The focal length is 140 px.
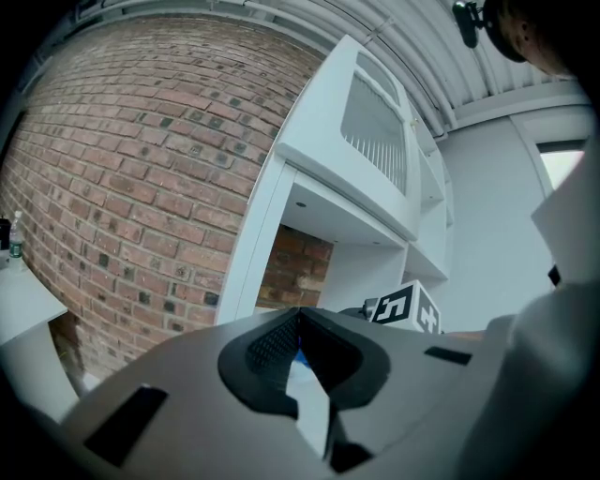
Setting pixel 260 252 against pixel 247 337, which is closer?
pixel 247 337

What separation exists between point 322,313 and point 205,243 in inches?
15.38

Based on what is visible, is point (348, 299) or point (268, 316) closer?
point (268, 316)

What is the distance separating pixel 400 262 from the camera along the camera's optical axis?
0.249m

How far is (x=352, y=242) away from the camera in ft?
1.129

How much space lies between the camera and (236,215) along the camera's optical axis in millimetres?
399

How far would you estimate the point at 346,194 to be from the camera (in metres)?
0.170

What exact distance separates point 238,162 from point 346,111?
1.148 feet

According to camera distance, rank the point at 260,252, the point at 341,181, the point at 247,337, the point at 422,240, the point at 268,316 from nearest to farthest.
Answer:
the point at 247,337
the point at 268,316
the point at 260,252
the point at 341,181
the point at 422,240

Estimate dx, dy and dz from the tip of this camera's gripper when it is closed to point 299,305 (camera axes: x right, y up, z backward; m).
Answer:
(-0.009, -0.191, -0.389)

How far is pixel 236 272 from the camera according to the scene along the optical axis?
0.389ft

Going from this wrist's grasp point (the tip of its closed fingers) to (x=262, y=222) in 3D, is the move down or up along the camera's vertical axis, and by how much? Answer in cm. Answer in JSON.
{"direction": "up", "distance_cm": 6.9}

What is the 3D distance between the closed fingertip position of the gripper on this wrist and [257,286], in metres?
0.052

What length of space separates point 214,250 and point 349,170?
1.286ft

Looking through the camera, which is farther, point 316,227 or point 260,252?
point 316,227

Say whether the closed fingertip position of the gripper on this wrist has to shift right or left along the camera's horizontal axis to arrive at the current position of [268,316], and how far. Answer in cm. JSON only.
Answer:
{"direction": "left", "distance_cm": 2.9}

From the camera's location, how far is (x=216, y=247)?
374 mm

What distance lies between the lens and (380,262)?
0.953 ft

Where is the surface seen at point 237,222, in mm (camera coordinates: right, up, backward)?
(-185, 50, -401)

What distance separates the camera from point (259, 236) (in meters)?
0.127

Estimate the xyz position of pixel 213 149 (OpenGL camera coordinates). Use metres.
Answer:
(-0.268, 0.280, -0.357)

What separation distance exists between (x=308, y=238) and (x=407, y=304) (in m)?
0.405

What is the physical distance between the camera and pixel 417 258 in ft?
1.178

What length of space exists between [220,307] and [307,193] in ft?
0.485

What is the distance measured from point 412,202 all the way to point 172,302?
2.147 feet

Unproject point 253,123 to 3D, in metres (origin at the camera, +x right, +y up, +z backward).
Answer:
(-0.163, 0.411, -0.404)

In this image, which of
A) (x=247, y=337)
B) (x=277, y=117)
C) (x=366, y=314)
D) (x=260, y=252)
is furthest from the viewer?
(x=277, y=117)
